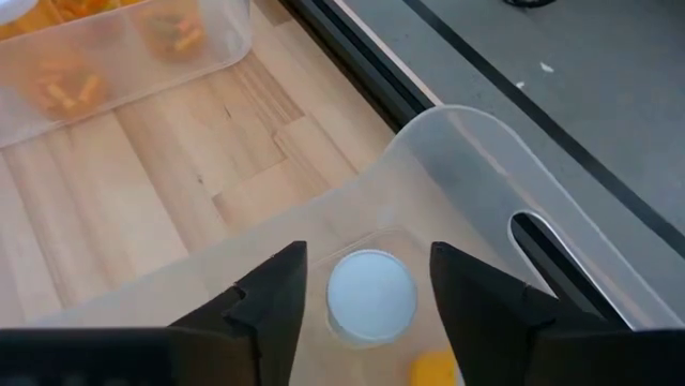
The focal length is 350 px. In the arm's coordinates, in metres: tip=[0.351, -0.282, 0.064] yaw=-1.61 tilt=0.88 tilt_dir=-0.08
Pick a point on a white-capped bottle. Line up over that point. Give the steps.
White-capped bottle: pixel (371, 295)
Spot straight below the gripper: (375, 254)
Gap right in the image ≈ -0.002 m
Gap up in the image ≈ -0.015 m
Image right, in the arm's axes = (cos(yaw), sin(yaw)) = (cos(-1.61), sin(-1.61)) = (-0.039, -0.999)
Image up, in the arm's axes = (-sin(yaw), cos(yaw)) = (0.999, -0.039)
Move = gap right · image right + gap up · image up = -0.002 · (-0.039, -0.999) + (-0.015) · (0.999, -0.039) = (-0.015, 0.003) m
Goal = tip + move = (0.351, -0.282) + (-0.015, 0.003) = (0.336, -0.279) m
Length of the move = √((-0.015)² + 0.003²) = 0.015 m
Already lined up (within 0.02 m)? 0.015 < 0.02, so yes
